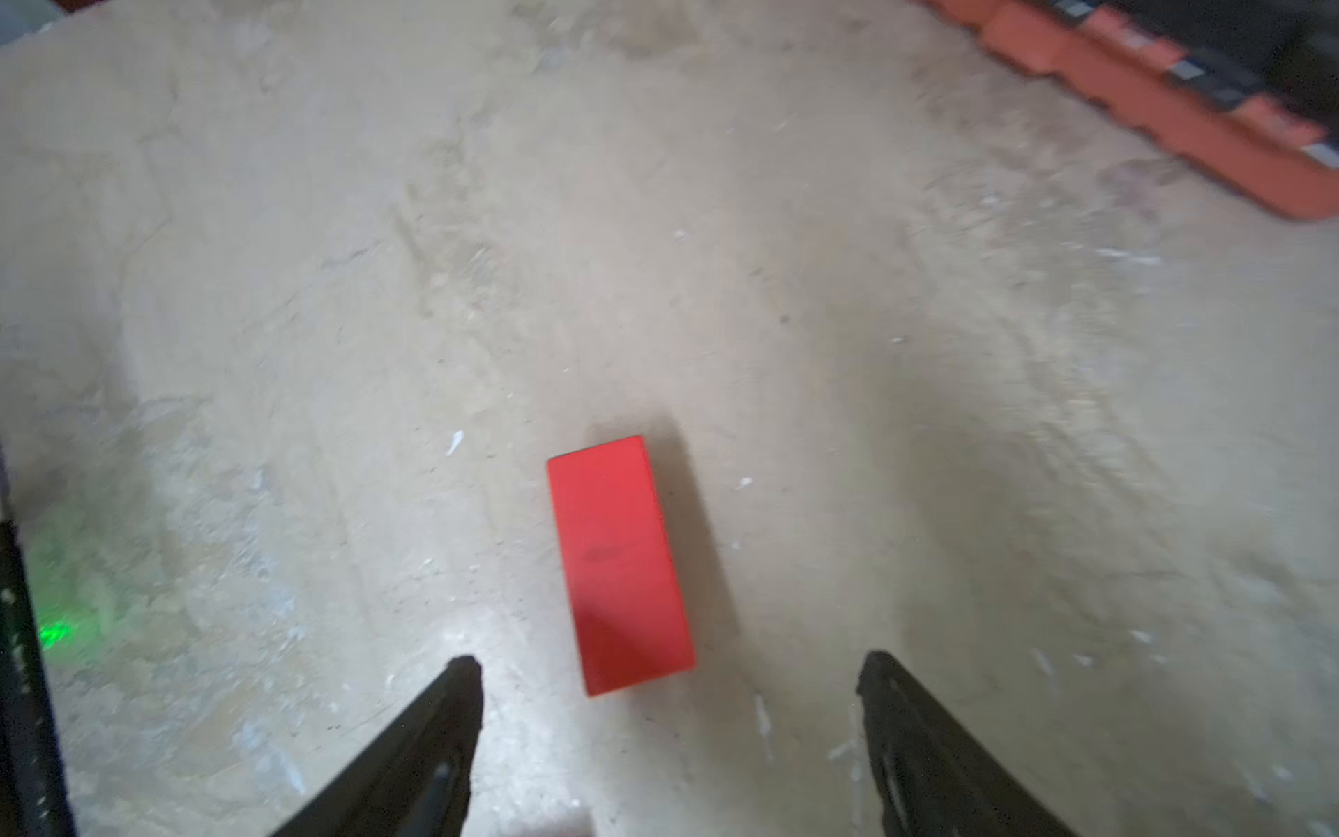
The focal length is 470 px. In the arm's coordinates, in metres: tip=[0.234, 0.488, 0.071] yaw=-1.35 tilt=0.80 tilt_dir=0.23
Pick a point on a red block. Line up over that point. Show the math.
Red block: at (615, 566)
Where the gripper would land: (663, 663)
Error right in the image ≈ -0.013 m
Error up in the image ≈ 0.022 m
Image right, in the arm's axes = (cos(yaw), sin(yaw)) = (cos(-1.35), sin(-1.35)) = (0.219, -0.976)
Image up, in the arm's axes = (-sin(yaw), cos(yaw)) = (0.976, 0.219)
Move = error right × image right + error up × image up = -0.013 × (0.219, -0.976) + 0.022 × (0.976, 0.219) = (0.019, 0.018) m
New position = tip + move = (0.234, 0.488) + (0.019, 0.018) = (0.253, 0.506) m
Distance to move = √(0.019² + 0.018²) = 0.026 m
Lined up already (within 0.02 m)? 0.026 ≥ 0.02, so no
